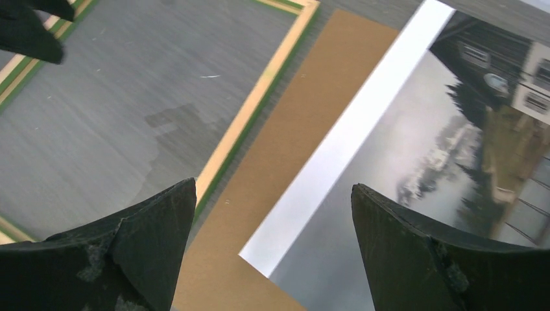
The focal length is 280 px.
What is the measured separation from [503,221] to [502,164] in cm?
6.0

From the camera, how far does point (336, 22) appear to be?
1.195 ft

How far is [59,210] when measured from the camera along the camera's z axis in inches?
12.60

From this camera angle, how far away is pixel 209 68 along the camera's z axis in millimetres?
363

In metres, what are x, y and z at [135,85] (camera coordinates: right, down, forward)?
(-0.185, -0.093, 0.365)

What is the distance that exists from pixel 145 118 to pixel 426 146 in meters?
0.331

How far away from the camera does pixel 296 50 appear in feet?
1.164

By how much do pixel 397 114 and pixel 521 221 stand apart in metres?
0.158

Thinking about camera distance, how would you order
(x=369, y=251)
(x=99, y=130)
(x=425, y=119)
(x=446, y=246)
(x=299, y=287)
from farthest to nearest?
1. (x=99, y=130)
2. (x=425, y=119)
3. (x=299, y=287)
4. (x=369, y=251)
5. (x=446, y=246)

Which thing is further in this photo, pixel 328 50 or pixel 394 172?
pixel 328 50

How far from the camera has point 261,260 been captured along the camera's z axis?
0.281 metres

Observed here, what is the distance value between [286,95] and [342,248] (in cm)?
18.3

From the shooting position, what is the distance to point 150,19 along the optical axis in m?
0.398

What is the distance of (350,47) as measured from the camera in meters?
0.350

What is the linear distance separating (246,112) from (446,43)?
25.8 cm

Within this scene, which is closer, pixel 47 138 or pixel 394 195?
pixel 394 195

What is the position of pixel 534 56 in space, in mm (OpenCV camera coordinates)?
(300, -117, 323)

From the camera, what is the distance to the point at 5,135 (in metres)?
0.357

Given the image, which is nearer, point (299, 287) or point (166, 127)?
point (299, 287)

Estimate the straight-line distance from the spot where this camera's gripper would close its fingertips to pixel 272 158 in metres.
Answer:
0.165

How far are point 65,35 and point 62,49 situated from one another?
0.263 m

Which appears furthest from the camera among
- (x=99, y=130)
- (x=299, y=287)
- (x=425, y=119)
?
(x=99, y=130)

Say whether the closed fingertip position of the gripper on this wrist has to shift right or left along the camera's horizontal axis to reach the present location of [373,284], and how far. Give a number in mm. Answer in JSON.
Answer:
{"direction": "right", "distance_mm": 43}

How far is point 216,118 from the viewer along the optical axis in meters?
0.339

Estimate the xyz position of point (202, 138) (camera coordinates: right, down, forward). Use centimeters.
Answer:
(-8.8, -2.2, 33.3)

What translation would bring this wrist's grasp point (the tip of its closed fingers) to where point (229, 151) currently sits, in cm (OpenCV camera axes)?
(-4.8, -2.2, 15.5)

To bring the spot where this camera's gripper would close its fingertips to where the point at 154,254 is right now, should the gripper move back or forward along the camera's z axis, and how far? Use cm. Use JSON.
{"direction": "back", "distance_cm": 4.8}
